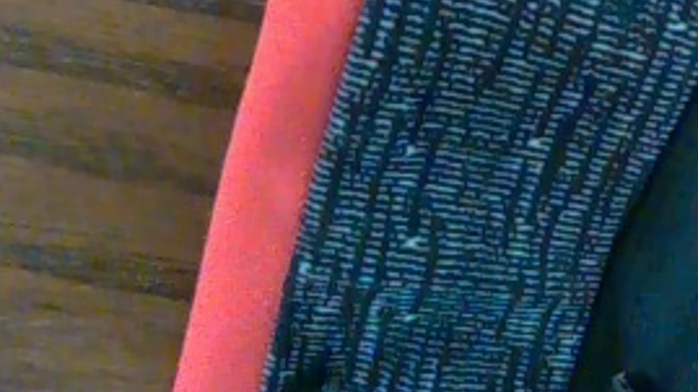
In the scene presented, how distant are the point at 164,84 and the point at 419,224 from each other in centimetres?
3.1

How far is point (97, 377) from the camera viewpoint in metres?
0.096

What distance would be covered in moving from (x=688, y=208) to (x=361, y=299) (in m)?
0.042

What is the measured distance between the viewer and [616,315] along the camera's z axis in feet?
0.335

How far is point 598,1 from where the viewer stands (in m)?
0.087

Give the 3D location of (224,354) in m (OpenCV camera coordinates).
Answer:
(-0.013, 0.017, 0.095)

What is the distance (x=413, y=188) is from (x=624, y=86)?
2.6 centimetres

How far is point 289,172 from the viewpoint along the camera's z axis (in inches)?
3.60

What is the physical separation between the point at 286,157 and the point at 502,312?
31 millimetres

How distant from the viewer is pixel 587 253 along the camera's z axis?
0.323 feet

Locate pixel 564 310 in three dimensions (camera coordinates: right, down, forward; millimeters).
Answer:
(26, 14, 99)

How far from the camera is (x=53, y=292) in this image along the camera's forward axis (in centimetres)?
9.3

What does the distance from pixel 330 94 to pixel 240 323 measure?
26mm

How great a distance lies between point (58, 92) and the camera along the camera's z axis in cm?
9.0

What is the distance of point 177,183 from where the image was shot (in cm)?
9.4

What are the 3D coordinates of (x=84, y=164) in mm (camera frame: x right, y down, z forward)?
(-27, -3, 91)

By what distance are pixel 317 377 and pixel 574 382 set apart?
0.103 ft

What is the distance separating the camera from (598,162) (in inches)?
3.73
